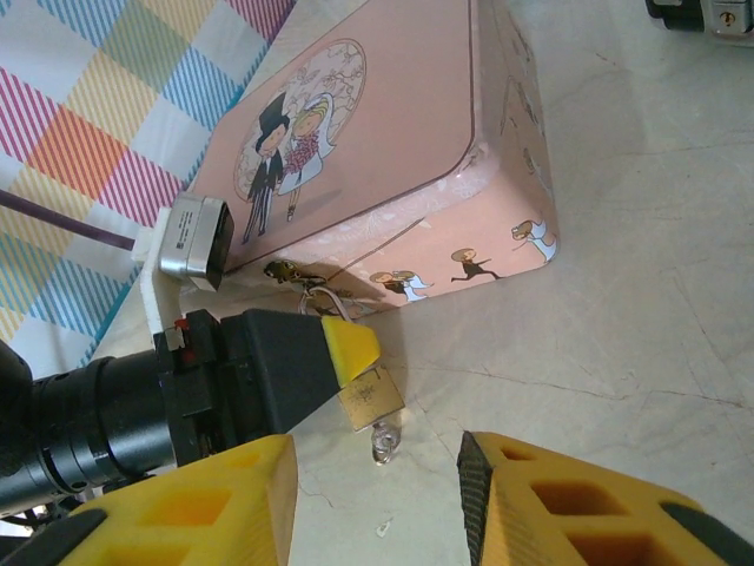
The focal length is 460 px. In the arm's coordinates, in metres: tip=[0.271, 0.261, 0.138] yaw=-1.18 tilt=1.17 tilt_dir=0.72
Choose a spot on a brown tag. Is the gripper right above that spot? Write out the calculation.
Brown tag: pixel (370, 397)
Where the gripper would land: (581, 525)
Error right in the picture ≈ -0.089 m
Error up in the picture ≈ 0.066 m
Picture right, in the arm's axes = (cos(yaw), sin(yaw)) = (cos(-1.18), sin(-1.18)) = (0.381, -0.925)
Picture up, in the arm's axes = (-sin(yaw), cos(yaw)) = (0.925, 0.381)
Move = error right * picture right + error up * picture up = -0.089 * (0.381, -0.925) + 0.066 * (0.925, 0.381) = (0.027, 0.107) m
New position = tip + move = (0.271, 0.261) + (0.027, 0.107) = (0.298, 0.368) m
Distance to move = sqrt(0.027^2 + 0.107^2) = 0.110 m
Lined up (within 0.02 m)? 0.110 >= 0.02, so no
